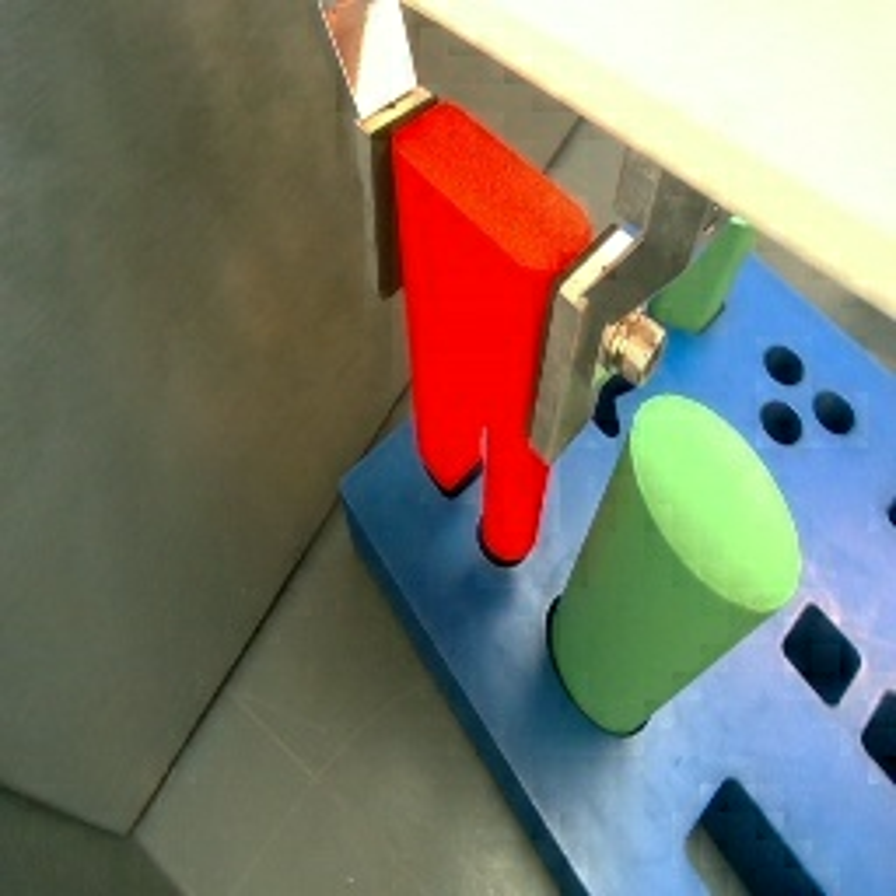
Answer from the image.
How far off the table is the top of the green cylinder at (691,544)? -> Approximately 0.149 m
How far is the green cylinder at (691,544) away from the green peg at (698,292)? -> Approximately 0.169 m
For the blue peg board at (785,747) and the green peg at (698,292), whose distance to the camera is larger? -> The green peg
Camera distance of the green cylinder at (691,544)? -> Approximately 0.114 m
